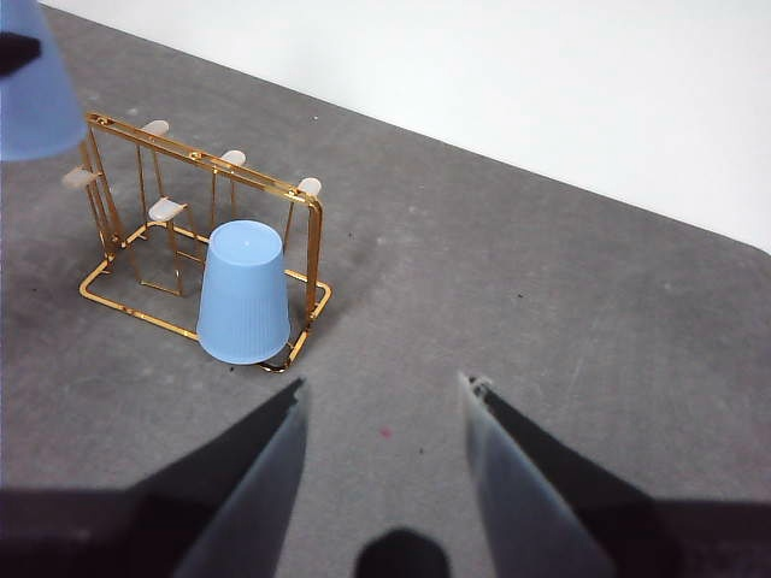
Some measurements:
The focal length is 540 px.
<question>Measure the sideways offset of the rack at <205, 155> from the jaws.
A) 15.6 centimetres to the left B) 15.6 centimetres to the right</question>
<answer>A</answer>
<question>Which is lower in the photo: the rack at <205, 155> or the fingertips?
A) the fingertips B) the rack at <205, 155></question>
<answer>A</answer>
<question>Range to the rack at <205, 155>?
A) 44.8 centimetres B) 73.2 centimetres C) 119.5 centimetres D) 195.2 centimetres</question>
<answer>A</answer>
